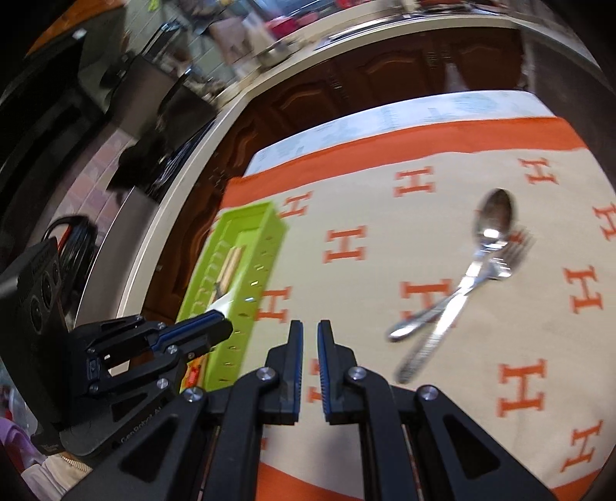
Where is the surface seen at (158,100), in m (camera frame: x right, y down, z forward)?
(-0.572, -0.627, 0.590)

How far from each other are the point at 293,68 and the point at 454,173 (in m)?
0.715

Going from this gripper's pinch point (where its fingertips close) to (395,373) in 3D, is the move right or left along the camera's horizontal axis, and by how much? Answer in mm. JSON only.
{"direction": "right", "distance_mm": 71}

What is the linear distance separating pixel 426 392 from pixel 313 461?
17.6 centimetres

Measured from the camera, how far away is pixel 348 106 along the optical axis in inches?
28.29

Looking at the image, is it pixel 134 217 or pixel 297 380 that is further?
pixel 134 217

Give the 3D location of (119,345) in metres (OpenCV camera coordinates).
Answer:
(-0.132, 0.055, 0.118)

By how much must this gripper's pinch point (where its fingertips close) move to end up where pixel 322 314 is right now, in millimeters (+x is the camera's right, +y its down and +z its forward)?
(13, 13, 109)

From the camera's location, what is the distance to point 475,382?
134 millimetres

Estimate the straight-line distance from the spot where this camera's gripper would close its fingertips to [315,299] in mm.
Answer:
122

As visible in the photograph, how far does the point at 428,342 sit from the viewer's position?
0.172 m

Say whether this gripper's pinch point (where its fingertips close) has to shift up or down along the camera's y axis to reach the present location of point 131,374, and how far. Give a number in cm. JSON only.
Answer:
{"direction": "down", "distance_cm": 2.5}

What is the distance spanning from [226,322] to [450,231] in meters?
0.217

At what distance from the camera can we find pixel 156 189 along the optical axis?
0.533 m

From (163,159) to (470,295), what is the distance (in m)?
0.899

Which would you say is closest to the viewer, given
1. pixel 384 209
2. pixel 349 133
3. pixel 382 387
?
pixel 382 387

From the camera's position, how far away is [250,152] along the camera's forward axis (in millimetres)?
730

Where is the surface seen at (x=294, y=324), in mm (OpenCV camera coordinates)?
(-7, 30, 117)

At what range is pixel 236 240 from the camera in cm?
37.9

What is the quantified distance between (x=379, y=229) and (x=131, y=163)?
2.470ft

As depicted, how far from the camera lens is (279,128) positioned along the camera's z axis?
848mm

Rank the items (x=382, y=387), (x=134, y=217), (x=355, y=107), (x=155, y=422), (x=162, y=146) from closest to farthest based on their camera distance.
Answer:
(x=155, y=422) < (x=382, y=387) < (x=134, y=217) < (x=162, y=146) < (x=355, y=107)

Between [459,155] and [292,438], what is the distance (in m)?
0.374

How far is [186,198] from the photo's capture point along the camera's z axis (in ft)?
1.608

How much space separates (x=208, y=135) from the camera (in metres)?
0.587

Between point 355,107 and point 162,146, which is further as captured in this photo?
point 355,107

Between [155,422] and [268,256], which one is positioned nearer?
[155,422]
